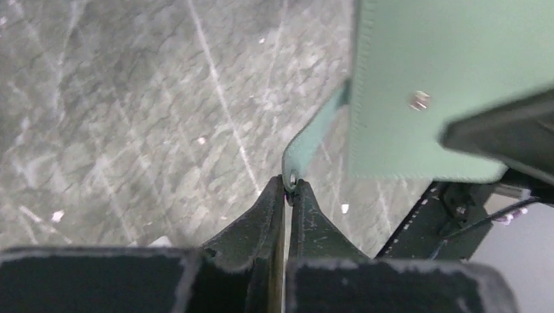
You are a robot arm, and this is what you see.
Looking at this photo, would you say the spot at pixel x=550, y=297 is nearer to the camera than the spot at pixel x=435, y=264? Format: JSON
=> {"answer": false}
Tell me the distance from the viewpoint to the spot at pixel x=392, y=170. (in m) Format: JSON
=> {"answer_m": 0.168}
Distance from camera: which is greater, the spot at pixel x=98, y=105 or the spot at pixel x=397, y=137? Format: JSON
=> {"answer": "spot at pixel x=98, y=105"}
Looking at this photo, would you say the spot at pixel x=332, y=56 is nearer to the camera than the spot at pixel x=517, y=122? Format: JSON
=> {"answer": false}
What is the direct line distance between the spot at pixel x=435, y=264 and the spot at pixel x=392, y=170? (in m) Format: JSON
=> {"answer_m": 0.140}
The spot at pixel x=517, y=122 is how far from the spot at pixel x=550, y=297? (in m) Format: JSON
=> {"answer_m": 0.623}
